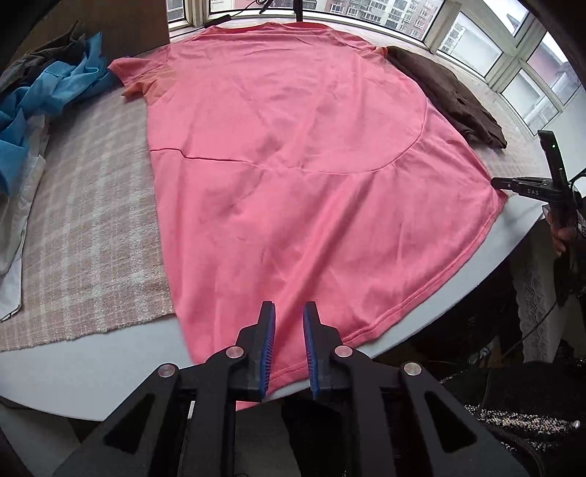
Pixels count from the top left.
* **the spot at pixel (264,77) depth estimate:** 9.3 inches
* **the spot at pixel (390,148) depth estimate:** 8.8 inches
* **the spot at pixel (119,222) depth estimate:** 6.4 inches
* **the spot at pixel (214,150) depth estimate:** 7.5 inches
* **the spot at pixel (238,101) depth estimate:** 8.5 inches
* **the spot at pixel (362,256) depth estimate:** 7.0 inches
* **the spot at pixel (242,157) camera distance:** 7.6 inches
* **spatial distance the spot at pixel (238,101) to the spot at pixel (242,157):** 3.6 inches
